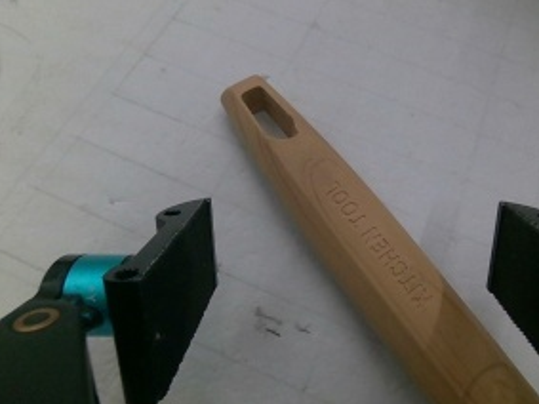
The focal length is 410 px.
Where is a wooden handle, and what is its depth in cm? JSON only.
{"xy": [423, 321], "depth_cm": 9.5}
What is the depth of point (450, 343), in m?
0.093
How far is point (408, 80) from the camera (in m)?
0.150
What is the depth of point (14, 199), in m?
0.119
